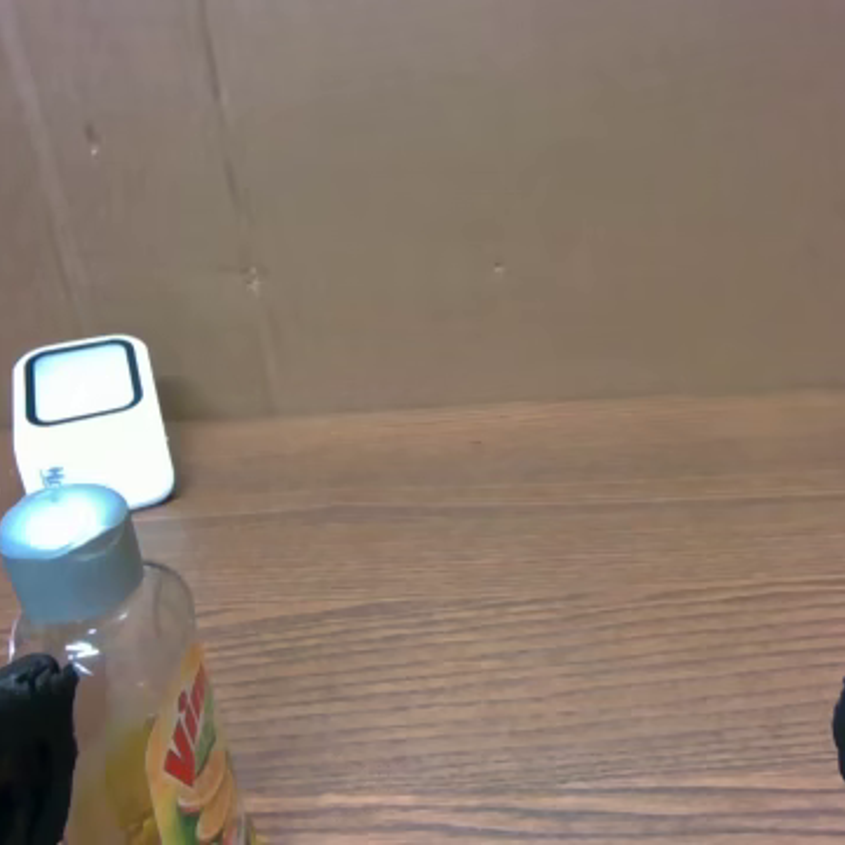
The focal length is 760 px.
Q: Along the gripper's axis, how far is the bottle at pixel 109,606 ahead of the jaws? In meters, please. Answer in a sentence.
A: The bottle at pixel 109,606 lies ahead of the gripper tips, along the gripper axis, by 0.08 meters.
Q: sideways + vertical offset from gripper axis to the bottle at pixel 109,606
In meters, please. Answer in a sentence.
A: To line the gripper up with the bottle at pixel 109,606 in its own frame, it should move 0.09 meters left and 0.05 meters down.
